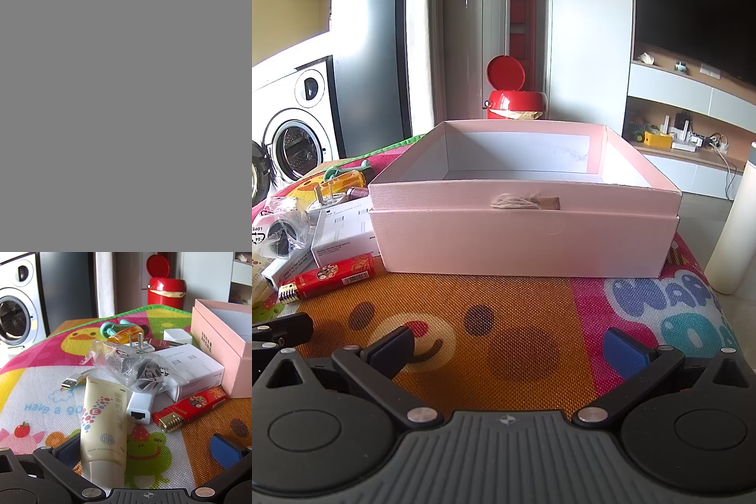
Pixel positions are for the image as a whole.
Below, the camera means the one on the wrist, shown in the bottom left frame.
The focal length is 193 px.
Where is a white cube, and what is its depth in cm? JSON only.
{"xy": [177, 336], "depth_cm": 28.2}
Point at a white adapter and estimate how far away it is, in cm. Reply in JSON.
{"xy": [138, 407], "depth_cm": 15.9}
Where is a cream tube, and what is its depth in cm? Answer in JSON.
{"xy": [104, 426], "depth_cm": 11.2}
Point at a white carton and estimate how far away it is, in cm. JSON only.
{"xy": [188, 369], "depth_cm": 19.5}
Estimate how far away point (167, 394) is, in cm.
18.9
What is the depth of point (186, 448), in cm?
14.1
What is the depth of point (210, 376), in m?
0.19
